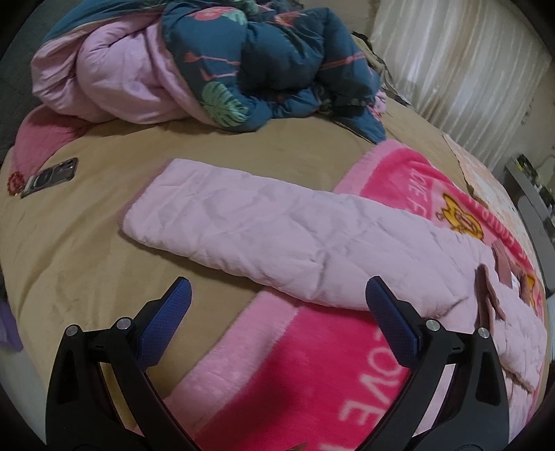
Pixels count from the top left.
Input: which one closer to camera, the surface at x=437, y=230 or the tan sheet at pixel x=103, y=249?
[A] the surface at x=437, y=230
[B] the tan sheet at pixel x=103, y=249
Output: [B]
Input: I'm trying to figure out how much farther back the surface at x=172, y=54 is than the surface at x=154, y=196. Any idea?
[A] 186 mm
[B] 59 mm
[C] 127 mm
[D] 87 mm
Output: [B]
Input: Measure the tan sheet at pixel x=103, y=249 to the surface at x=185, y=101, straight line.
[A] 663 mm
[B] 325 mm
[C] 78 mm
[D] 160 mm
Output: [B]
Input: If you measured from the camera, how much farther would the surface at x=185, y=101 be than the surface at x=214, y=368?
[A] 434 mm
[B] 212 mm
Output: [B]
Input: Which is further off, the surface at x=358, y=180 or the surface at x=212, y=307?
[A] the surface at x=358, y=180
[B] the surface at x=212, y=307
Output: [A]
